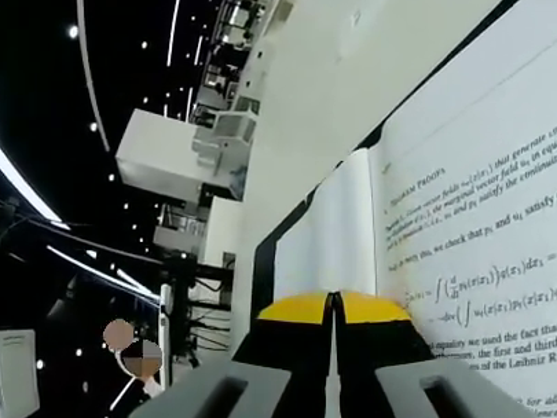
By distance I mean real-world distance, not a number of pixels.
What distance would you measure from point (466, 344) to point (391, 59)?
161mm

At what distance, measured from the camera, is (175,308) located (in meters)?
0.505

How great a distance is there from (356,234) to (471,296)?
0.073 m

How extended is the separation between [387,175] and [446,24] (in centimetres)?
8.4

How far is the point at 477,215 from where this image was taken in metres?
0.069

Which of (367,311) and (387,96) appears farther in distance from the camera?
(387,96)

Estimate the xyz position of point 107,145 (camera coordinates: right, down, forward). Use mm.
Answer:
(-2778, -893, 4009)

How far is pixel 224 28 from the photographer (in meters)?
4.810

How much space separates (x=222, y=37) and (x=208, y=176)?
2884 millimetres

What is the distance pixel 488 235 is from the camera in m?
0.064

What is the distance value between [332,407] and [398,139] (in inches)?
5.54

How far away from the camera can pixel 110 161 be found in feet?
13.893

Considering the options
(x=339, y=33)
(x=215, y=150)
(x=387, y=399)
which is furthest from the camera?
(x=215, y=150)

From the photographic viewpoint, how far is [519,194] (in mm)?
56

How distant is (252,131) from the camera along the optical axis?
124.63 inches

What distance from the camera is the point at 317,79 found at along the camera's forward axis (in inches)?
11.81

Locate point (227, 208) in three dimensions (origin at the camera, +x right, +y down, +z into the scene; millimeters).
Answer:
(-356, 0, 2016)

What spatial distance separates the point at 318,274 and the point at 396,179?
0.090 metres

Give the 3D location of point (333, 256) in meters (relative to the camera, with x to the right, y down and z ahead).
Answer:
(0.030, 0.027, 0.157)

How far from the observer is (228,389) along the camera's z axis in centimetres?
5.9

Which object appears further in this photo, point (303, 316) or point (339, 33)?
point (339, 33)

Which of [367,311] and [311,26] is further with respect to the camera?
[311,26]

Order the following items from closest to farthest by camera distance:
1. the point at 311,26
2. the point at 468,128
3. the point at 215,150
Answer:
the point at 468,128 < the point at 311,26 < the point at 215,150
